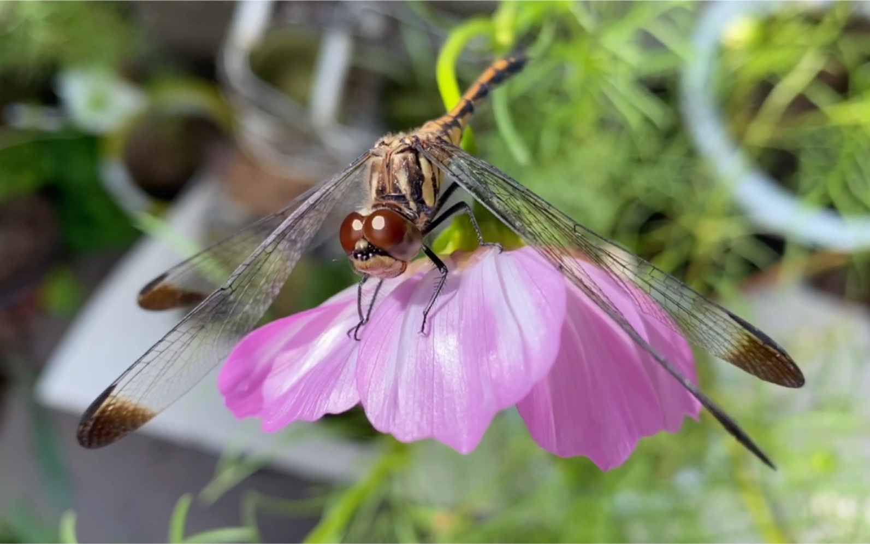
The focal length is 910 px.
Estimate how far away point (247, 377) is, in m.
0.082
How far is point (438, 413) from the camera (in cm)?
7.1
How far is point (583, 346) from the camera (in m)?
0.078
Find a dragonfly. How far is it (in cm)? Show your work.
Position in the image: (385, 251)
Endpoints: (140, 292), (771, 339)
Size in pixels = √((771 - 140)² + (339 - 292)²) = 633 px
Physical size ≈ 5.6 cm
Distance = focal length · physical size / size in pixels = 910 · 5.6 / 633 = 8.1 cm
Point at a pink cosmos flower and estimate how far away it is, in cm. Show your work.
Position in the image: (472, 362)
Endpoints: (229, 358), (692, 366)
Size in pixels = √((692 - 229)² + (366 - 358)²) = 463 px
Physical size ≈ 3.9 cm
Distance = focal length · physical size / size in pixels = 910 · 3.9 / 463 = 7.7 cm
